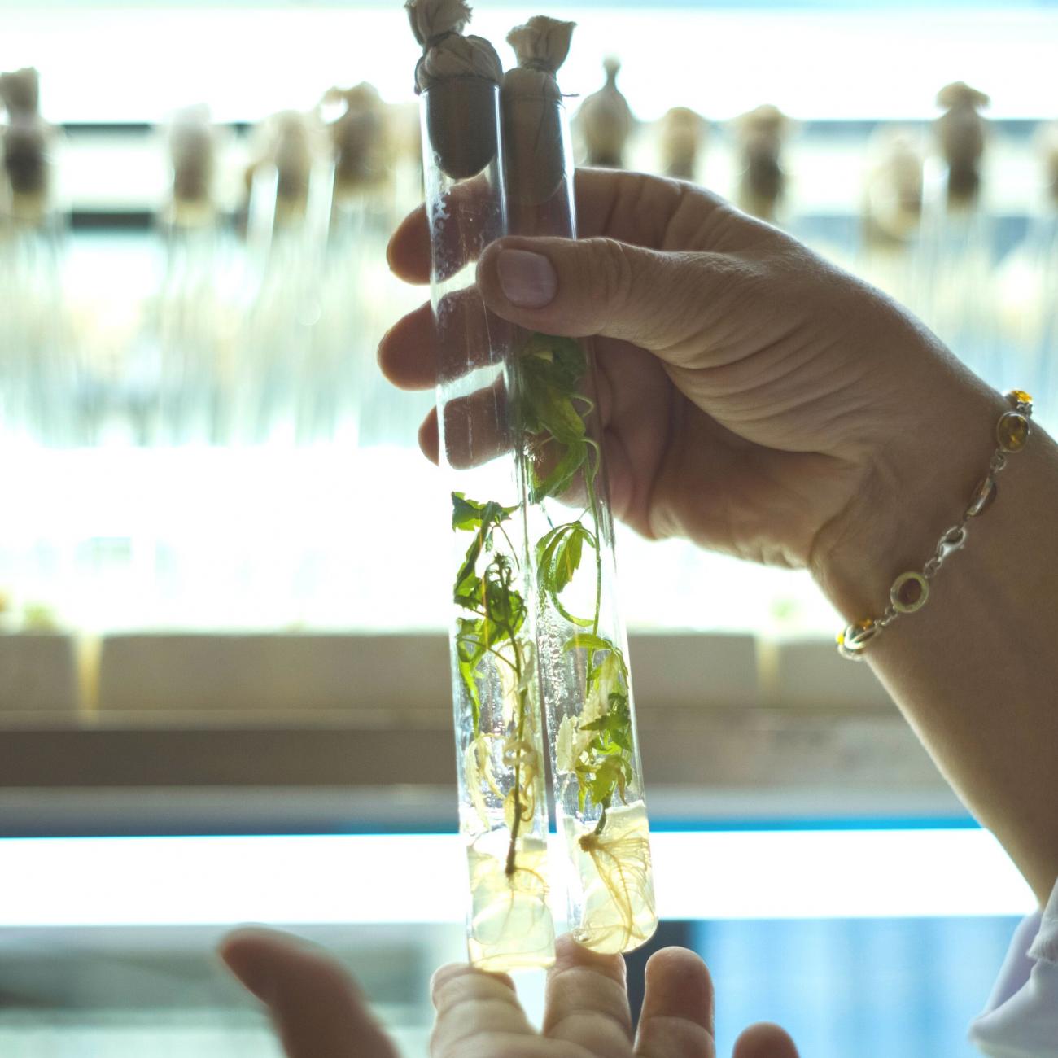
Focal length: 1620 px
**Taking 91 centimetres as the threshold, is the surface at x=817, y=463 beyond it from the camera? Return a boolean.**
False

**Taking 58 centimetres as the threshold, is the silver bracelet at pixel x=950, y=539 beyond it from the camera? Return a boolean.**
False

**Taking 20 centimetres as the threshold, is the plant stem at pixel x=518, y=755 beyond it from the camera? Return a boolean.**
True

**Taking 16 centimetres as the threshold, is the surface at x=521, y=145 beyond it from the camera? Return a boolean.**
True

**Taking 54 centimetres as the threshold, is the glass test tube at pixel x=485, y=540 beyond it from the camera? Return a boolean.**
False

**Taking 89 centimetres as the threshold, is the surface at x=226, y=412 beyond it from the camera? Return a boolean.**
False

